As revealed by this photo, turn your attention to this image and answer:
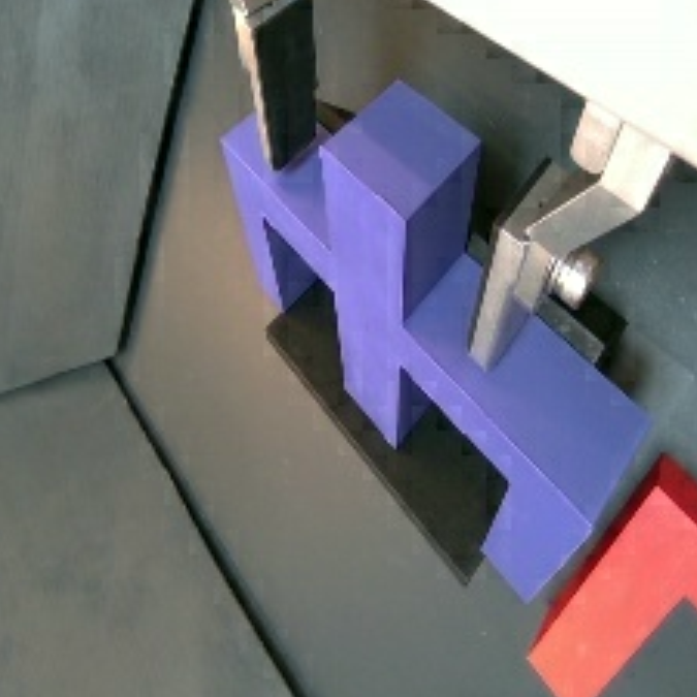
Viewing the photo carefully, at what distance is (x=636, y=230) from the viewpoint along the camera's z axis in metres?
0.167

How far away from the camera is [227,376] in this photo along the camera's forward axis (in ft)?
1.007

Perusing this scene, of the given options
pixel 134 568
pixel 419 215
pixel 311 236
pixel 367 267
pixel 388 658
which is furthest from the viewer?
pixel 134 568

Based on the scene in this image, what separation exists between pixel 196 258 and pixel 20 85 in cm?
13.1

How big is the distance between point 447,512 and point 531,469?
0.069 m

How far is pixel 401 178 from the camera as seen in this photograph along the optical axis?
12.0 centimetres

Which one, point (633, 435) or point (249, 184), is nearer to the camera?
point (633, 435)

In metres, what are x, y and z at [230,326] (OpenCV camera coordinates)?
(-0.073, -0.010, 0.301)

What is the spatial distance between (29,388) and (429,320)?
0.373 meters

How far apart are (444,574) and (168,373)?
0.221 m

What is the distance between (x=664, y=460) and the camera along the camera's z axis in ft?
0.536

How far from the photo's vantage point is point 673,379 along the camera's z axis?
0.164 m

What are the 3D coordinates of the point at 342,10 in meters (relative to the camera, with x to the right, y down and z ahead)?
(-0.003, -0.123, 0.230)

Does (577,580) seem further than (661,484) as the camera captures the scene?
Yes

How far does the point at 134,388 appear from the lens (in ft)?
1.238

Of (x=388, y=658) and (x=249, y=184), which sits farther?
(x=388, y=658)

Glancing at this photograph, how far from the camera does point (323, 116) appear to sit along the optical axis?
183 millimetres

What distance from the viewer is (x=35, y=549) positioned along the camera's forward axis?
336 mm

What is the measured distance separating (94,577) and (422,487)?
25.0 centimetres

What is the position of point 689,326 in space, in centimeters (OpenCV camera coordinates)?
(11.5, -0.5, 16.0)

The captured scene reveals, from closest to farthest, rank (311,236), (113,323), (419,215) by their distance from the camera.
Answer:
(419,215) → (311,236) → (113,323)

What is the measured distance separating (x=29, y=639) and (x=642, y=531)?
0.353 meters

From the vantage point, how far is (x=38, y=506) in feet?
1.144
